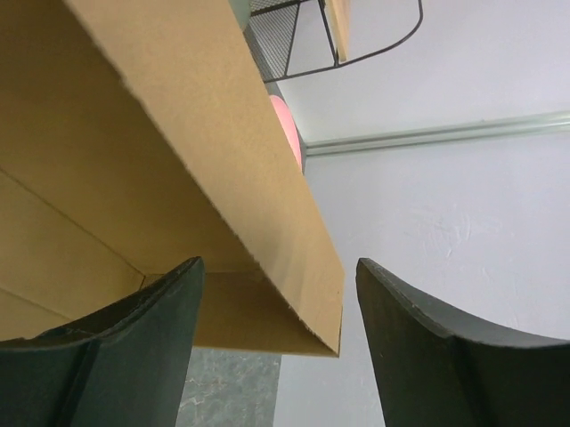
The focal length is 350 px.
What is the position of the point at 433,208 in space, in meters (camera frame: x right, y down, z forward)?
(0.296, -0.011, 0.686)

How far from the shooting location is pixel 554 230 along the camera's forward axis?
0.594 meters

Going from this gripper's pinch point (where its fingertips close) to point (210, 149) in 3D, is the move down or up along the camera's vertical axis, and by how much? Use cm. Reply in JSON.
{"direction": "up", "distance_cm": 4.0}

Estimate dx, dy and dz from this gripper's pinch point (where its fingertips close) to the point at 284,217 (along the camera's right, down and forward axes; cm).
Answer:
(0.2, -1.9, 0.4)

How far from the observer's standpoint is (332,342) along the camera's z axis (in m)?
0.217

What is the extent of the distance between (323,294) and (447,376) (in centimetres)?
14.2

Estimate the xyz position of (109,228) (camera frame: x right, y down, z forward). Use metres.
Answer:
(-0.122, 0.010, 0.244)

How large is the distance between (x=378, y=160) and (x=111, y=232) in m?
0.642

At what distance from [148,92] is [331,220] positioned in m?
0.679

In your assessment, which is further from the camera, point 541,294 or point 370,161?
point 370,161

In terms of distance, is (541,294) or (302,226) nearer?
(302,226)

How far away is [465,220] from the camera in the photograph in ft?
2.149

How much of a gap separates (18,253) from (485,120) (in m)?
0.795

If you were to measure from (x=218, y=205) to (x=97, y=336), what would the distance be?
4.9 centimetres

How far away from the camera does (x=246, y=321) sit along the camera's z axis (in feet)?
0.820

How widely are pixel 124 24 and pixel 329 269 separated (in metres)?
0.175

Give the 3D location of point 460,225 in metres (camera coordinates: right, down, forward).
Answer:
(0.335, 0.021, 0.653)

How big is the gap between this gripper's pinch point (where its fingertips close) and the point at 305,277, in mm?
34

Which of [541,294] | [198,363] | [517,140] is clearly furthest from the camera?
[517,140]

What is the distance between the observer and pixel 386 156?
778 mm

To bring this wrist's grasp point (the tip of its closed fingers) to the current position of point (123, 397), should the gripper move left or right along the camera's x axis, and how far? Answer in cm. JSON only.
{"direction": "left", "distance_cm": 3.2}

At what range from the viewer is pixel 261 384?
526 millimetres

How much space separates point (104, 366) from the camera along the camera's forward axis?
0.213 feet

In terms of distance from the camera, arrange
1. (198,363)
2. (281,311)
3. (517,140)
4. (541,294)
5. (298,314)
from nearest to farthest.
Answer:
(298,314), (281,311), (198,363), (541,294), (517,140)

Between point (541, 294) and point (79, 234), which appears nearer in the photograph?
point (79, 234)

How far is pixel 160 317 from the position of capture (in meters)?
0.094

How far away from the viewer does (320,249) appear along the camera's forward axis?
0.657ft
